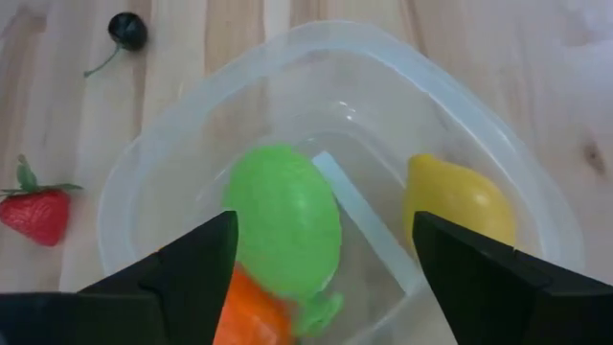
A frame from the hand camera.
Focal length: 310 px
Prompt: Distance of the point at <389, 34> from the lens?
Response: 20.1 centimeters

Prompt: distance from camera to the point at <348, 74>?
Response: 18.3 centimeters

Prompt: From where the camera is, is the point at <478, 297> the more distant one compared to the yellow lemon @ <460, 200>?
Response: no

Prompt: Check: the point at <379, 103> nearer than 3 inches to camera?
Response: no

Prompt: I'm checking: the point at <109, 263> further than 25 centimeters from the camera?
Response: no

